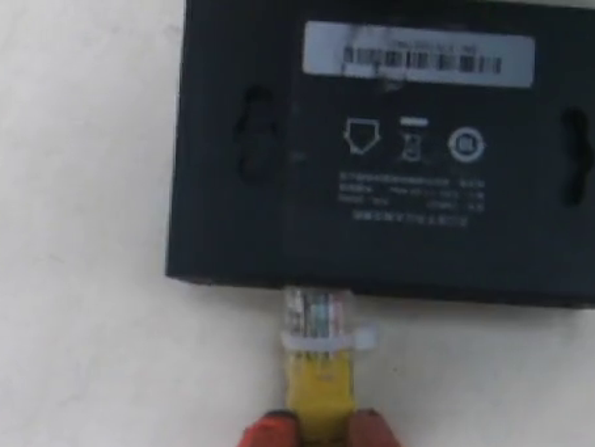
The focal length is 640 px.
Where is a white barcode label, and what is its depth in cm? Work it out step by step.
Pixel: (358, 51)
Endpoints: (305, 47), (534, 63)
Apparent size = √((534 − 305)² + (63 − 47)²) = 230 px
Real size ≈ 3.8 cm
Distance = focal length × real size / apparent size = 640 × 3.8 / 230 = 10.6 cm
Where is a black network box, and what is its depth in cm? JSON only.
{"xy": [442, 150], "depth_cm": 10.6}
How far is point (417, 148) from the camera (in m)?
0.11
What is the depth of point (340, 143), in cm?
10.6
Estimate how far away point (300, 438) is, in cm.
11.4
